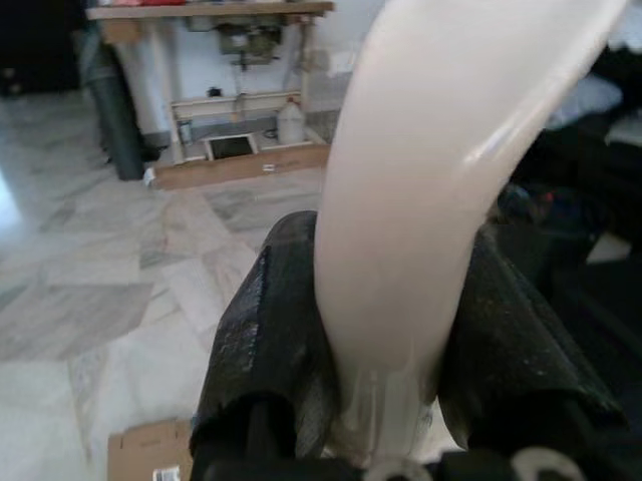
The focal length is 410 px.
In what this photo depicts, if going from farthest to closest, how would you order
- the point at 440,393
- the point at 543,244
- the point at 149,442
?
1. the point at 543,244
2. the point at 149,442
3. the point at 440,393

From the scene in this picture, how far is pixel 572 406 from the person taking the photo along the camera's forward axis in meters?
0.07

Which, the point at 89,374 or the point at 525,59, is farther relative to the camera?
the point at 89,374

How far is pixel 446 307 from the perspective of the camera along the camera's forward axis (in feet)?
0.20

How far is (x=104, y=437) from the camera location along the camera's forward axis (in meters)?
0.86

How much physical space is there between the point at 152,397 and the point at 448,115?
103.6 centimetres

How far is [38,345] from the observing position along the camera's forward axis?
1065 mm

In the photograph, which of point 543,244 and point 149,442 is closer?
point 149,442

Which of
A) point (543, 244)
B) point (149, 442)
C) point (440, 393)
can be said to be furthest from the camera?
point (543, 244)

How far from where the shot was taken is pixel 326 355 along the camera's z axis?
6.2 cm

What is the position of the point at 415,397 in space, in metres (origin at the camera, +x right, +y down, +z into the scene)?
(0.016, 0.028, 0.069)

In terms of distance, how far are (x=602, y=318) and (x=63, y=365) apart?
125.3cm

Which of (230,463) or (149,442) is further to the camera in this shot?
(149,442)

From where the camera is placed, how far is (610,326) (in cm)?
83.3

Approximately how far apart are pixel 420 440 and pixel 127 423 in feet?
3.29

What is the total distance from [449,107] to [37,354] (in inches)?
49.90

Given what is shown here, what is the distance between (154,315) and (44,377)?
28.8 cm

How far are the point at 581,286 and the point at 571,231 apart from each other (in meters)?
0.17

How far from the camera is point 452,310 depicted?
0.06 m

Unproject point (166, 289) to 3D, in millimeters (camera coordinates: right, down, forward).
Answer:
(-482, 169, 1248)

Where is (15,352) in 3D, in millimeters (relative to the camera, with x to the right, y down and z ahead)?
(-794, 306, 1046)

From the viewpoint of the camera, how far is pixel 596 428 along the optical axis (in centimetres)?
6.5

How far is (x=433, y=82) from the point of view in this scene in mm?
80
